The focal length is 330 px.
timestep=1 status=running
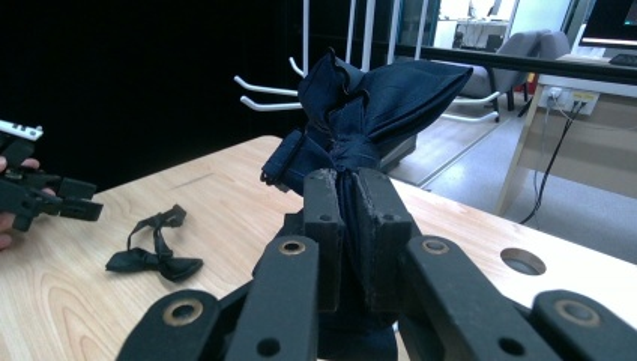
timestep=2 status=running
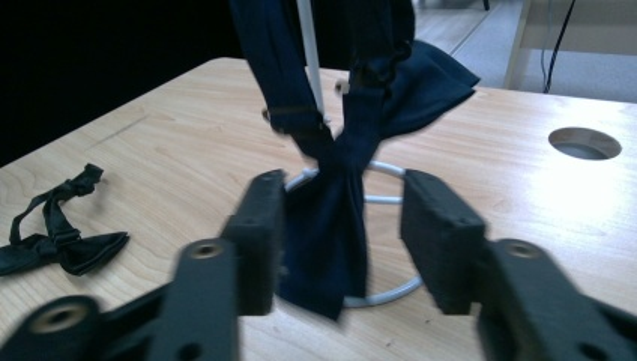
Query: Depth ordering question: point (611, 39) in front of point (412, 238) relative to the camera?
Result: nope
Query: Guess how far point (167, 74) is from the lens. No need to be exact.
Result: roughly 1127 millimeters
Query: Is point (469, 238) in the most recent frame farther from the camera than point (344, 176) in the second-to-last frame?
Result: nope
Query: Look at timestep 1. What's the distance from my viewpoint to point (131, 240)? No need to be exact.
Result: roughly 417 millimeters
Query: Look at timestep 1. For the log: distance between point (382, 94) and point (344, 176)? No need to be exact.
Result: roughly 48 millimeters
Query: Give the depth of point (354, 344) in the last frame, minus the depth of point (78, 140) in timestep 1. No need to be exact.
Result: -760 millimeters
